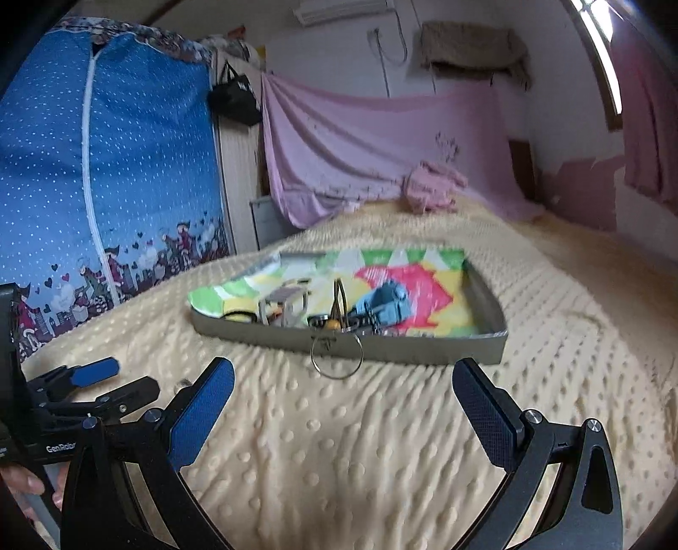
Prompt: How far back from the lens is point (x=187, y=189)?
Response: Roughly 0.933 meters.

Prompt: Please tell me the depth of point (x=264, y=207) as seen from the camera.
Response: I'd estimate 1.497 meters.

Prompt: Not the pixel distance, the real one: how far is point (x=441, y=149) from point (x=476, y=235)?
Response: Roughly 1.106 meters.

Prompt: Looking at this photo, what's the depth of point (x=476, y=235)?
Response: That's 0.676 meters.

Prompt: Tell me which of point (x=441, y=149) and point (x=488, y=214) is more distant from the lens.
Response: Probably point (x=441, y=149).

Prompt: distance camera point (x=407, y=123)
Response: It's 1.463 meters away.

